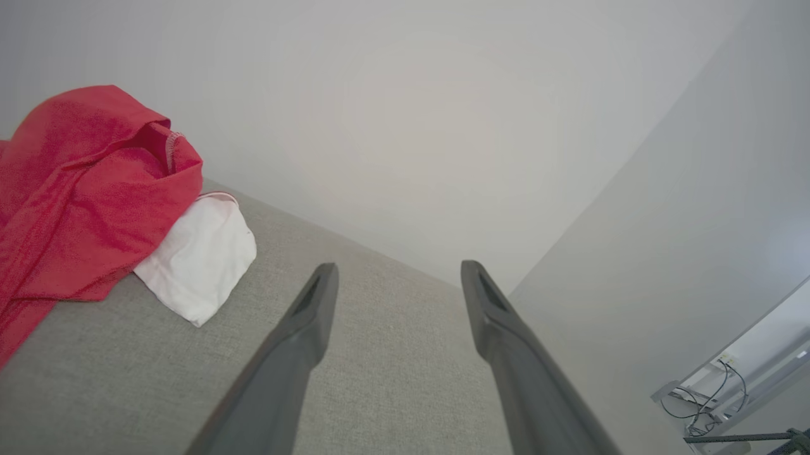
At what distance from the camera does the garment at (192, 270) appear?
24.4 centimetres
What's the garment at (192, 270)'s width?
9.4 centimetres
